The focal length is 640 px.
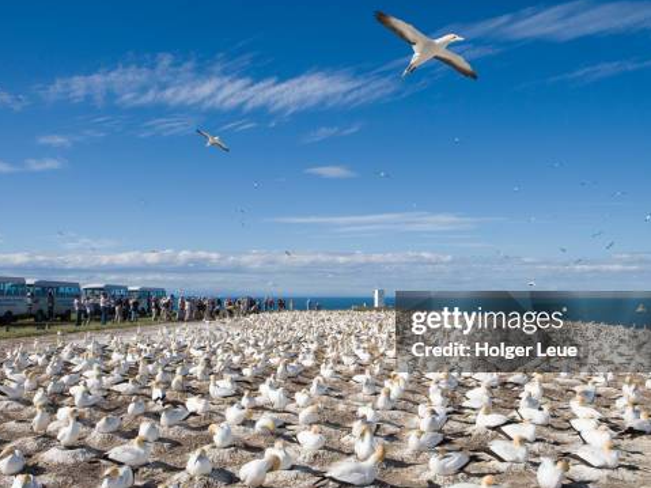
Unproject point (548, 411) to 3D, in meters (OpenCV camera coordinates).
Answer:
(4.28, 3.22, 12.37)

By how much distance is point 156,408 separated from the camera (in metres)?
13.7

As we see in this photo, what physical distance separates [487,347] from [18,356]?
14265 millimetres

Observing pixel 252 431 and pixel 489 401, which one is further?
pixel 489 401

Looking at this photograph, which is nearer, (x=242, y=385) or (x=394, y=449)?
(x=394, y=449)

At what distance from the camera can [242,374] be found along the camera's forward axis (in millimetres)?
17651

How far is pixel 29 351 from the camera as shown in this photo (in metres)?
22.4

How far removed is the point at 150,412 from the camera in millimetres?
13390

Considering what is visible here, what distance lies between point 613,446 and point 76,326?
3107 centimetres

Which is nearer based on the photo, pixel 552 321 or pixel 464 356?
pixel 464 356

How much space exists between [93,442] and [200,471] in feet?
10.1

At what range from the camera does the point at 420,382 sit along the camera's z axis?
55.4ft

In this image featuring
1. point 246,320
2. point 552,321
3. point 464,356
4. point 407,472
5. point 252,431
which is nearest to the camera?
point 407,472

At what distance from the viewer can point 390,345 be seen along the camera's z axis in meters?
22.5

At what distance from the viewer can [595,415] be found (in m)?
12.6

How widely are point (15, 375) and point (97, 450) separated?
5.46 meters

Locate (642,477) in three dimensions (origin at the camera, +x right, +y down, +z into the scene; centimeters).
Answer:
(471, 348, 958)

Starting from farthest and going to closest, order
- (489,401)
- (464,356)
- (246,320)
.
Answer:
(246,320) > (464,356) > (489,401)

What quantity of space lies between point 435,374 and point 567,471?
26.3 feet

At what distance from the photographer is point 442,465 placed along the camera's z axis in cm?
947

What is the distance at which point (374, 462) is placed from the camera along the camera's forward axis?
915cm

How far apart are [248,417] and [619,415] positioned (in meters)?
7.96

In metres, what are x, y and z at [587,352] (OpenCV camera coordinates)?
(8.61, 3.57, 21.11)
